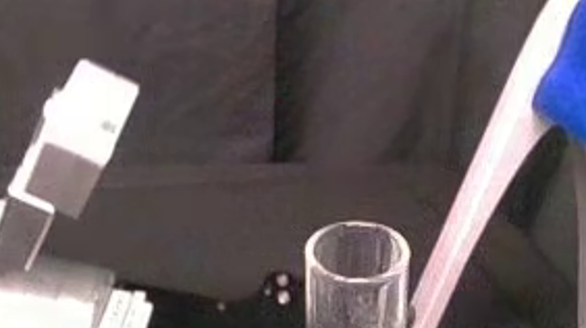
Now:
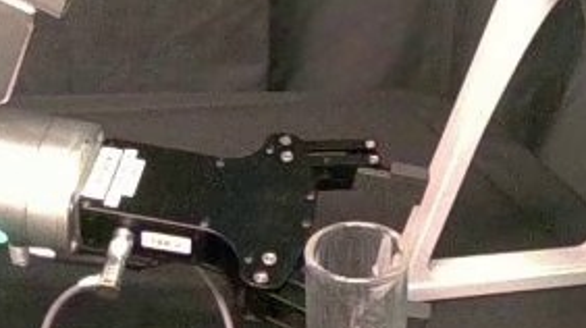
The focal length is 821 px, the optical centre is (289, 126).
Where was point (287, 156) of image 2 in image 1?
[284, 297]
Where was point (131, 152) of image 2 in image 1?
[140, 295]
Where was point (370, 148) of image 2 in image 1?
hidden
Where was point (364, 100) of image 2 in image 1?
[365, 173]
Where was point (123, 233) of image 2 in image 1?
out of view
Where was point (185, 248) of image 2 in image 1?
out of view
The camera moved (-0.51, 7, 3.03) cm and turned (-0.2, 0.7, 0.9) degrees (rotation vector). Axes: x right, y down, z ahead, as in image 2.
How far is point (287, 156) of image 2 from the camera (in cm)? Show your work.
Same point in image 1: (284, 297)
Lens distortion: small
Without the rotation = (284, 297) rotated by (0.2, -0.7, -0.9) degrees = (277, 294)
Disparity in y = 294 - 156 = 138 px
Pixels from centre = 294 - 126 = 168 px
Depth = (focal length · move down - pixels from centre · move ahead) / disparity = (821 · 7 - 168 · 3.03) / 138 = (5747 - 509.04) / 138 = 5237.96 / 138 = 38.0 cm
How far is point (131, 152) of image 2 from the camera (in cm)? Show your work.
Same point in image 1: (140, 295)
Lens distortion: small
Without the rotation = (140, 295) rotated by (0.2, -0.7, -0.9) degrees = (132, 295)
Disparity in y = 295 - 152 = 143 px
Pixels from centre = 295 - 126 = 169 px
Depth = (focal length · move down - pixels from centre · move ahead) / disparity = (821 · 7 - 169 · 3.03) / 143 = (5747 - 512.07) / 143 = 5234.93 / 143 = 36.6 cm
